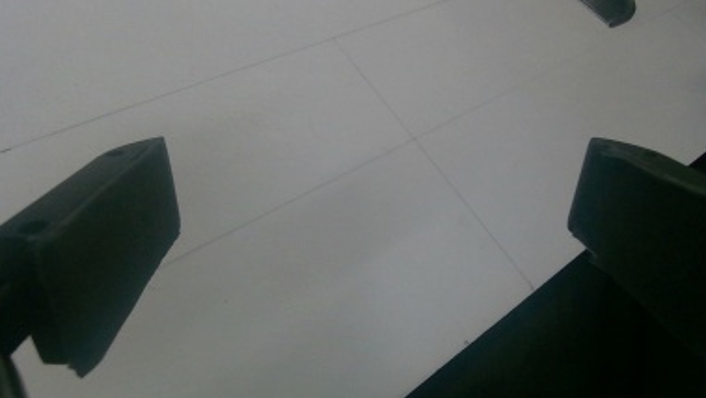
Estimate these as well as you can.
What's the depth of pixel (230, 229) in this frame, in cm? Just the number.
19.9
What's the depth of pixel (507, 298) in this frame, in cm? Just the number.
21.2
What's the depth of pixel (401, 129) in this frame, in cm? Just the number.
24.8
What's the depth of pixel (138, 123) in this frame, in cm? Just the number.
21.6
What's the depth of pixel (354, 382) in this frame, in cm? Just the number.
17.9
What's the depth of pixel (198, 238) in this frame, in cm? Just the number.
19.4
